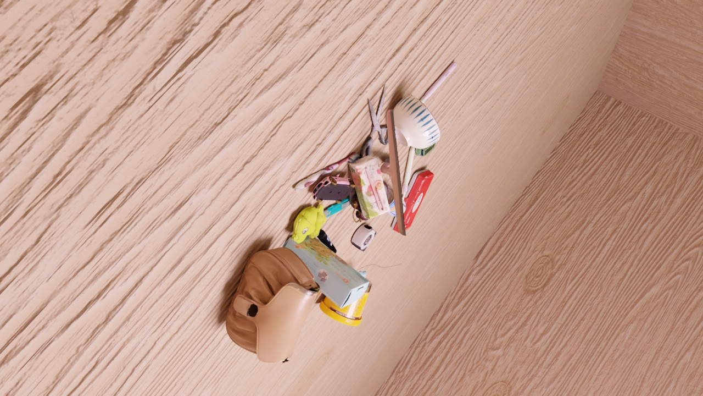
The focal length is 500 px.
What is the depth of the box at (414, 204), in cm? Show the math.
Edge pixels: (426, 169), (397, 231)
Physical size across the line of sight ~ 19.8 cm
Size in the image = sqrt((426 - 397)**2 + (231 - 169)**2) = 68 px
Distance from the camera = focal length * physical size / size in the image = 500 * 19.8 / 68 = 145.6 cm
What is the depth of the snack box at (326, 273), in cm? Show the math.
Edge pixels: (287, 239), (359, 298)
Physical size across the line of sight ~ 18.7 cm
Size in the image = sqrt((359 - 287)**2 + (298 - 239)**2) = 93 px
Distance from the camera = focal length * physical size / size in the image = 500 * 18.7 / 93 = 100.5 cm
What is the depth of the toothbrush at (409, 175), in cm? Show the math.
Edge pixels: (412, 147), (403, 197)
Physical size across the line of sight ~ 13.4 cm
Size in the image = sqrt((412 - 403)**2 + (197 - 147)**2) = 51 px
Distance from the camera = focal length * physical size / size in the image = 500 * 13.4 / 51 = 131.4 cm
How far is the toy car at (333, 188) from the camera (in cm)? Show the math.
Edge pixels: (312, 190), (354, 190)
Physical size across the line of sight ~ 8.3 cm
Size in the image = 354 - 312 = 42 px
Distance from the camera = focal length * physical size / size in the image = 500 * 8.3 / 42 = 98.8 cm
